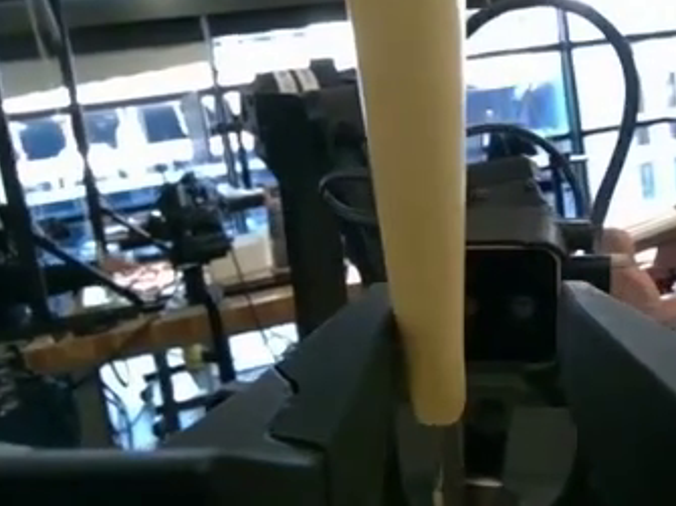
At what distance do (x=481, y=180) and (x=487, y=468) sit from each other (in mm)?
118

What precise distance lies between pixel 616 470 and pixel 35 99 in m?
4.069

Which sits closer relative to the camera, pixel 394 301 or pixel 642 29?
pixel 394 301

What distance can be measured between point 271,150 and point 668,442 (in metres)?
0.417

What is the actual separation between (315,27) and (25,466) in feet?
15.128

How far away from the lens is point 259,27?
436.2 cm

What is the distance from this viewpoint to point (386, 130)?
0.075 metres

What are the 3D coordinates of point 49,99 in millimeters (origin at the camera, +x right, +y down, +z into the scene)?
(-1535, -834, 3708)

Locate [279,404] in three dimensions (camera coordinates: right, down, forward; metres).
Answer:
(-0.006, 0.015, 0.068)

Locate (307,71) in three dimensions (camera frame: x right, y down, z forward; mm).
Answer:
(-21, -132, 477)

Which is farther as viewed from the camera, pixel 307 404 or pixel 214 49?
pixel 214 49

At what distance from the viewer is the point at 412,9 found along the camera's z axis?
0.065 m

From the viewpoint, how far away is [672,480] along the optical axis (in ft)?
0.223

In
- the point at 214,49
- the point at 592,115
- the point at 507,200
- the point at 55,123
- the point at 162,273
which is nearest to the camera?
the point at 507,200

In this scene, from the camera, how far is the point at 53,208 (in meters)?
3.631

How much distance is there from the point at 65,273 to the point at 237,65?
9.392ft

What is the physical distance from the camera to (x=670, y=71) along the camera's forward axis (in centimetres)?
425.0

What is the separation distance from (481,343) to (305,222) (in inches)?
11.70

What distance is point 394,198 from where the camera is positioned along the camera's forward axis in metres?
0.080

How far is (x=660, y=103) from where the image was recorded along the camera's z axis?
14.199 feet

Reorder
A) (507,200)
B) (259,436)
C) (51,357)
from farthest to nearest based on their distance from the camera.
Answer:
(51,357), (507,200), (259,436)

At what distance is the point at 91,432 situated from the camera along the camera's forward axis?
1641 mm
